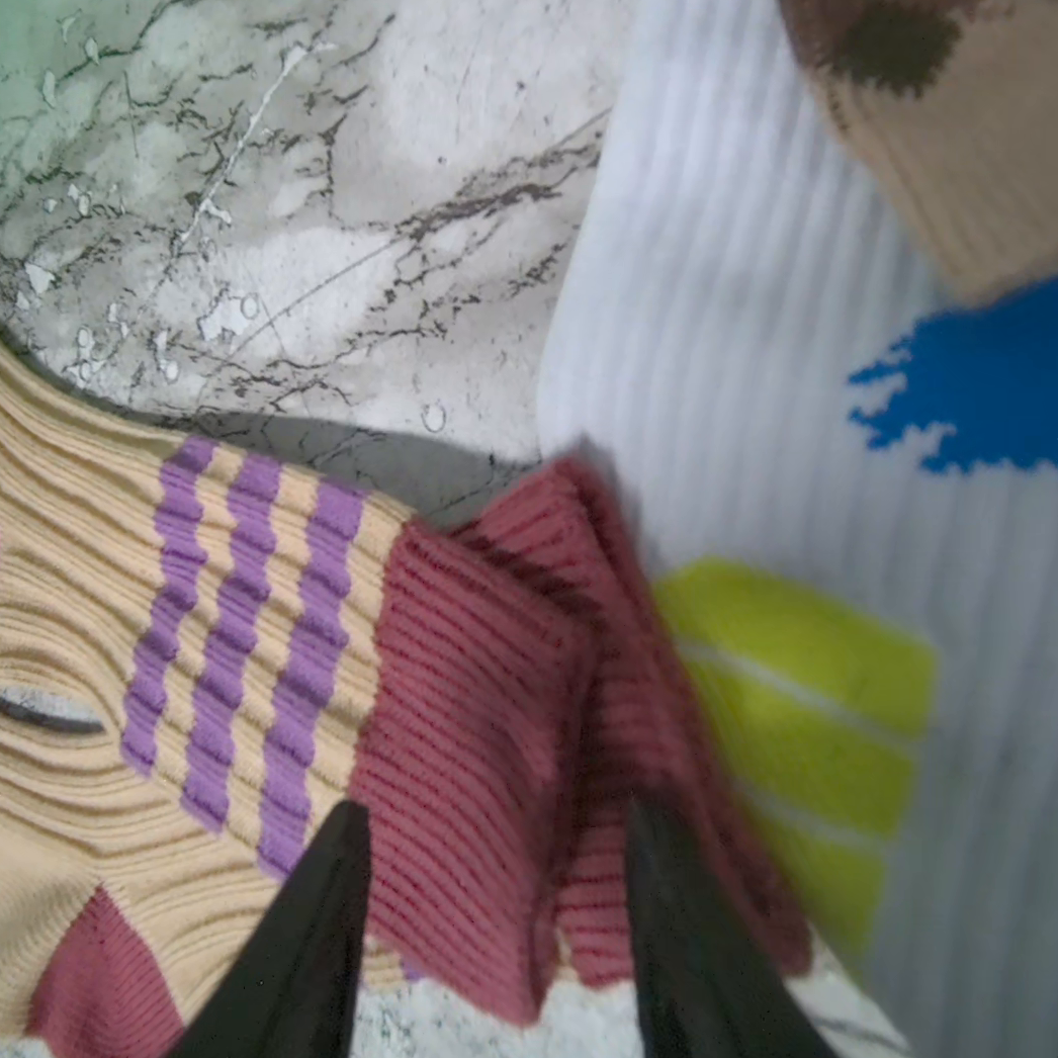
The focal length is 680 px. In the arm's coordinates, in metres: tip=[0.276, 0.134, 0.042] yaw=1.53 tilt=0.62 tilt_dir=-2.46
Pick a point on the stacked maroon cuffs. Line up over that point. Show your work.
Stacked maroon cuffs: at (475, 741)
Where the gripper would land: (536, 803)
Gap right in the image ≈ -0.012 m
Gap up in the image ≈ 0.007 m
Image right, in the arm's axes = (cos(yaw), sin(yaw)) = (cos(1.53), sin(1.53)) = (0.041, 0.999)
Image up, in the arm's axes = (-sin(yaw), cos(yaw)) = (-0.999, 0.041)
Move = gap right * image right + gap up * image up = -0.012 * (0.041, 0.999) + 0.007 * (-0.999, 0.041) = (-0.007, -0.012) m
Goal = tip + move = (0.276, 0.134) + (-0.007, -0.012) = (0.269, 0.122) m
Distance to move = sqrt((-0.007)^2 + (-0.012)^2) = 0.014 m
Already lined up (within 0.02 m)? 0.014 < 0.02, so yes
